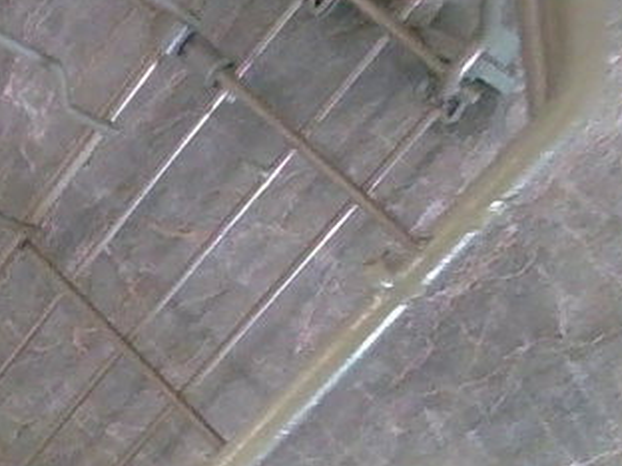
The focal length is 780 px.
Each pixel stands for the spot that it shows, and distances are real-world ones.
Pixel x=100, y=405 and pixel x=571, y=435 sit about 0.167 m from each other.
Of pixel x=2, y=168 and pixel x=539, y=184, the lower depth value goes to pixel x=539, y=184.
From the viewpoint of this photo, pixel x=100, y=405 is 0.292 m away.
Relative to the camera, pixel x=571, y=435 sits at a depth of 0.256 m.
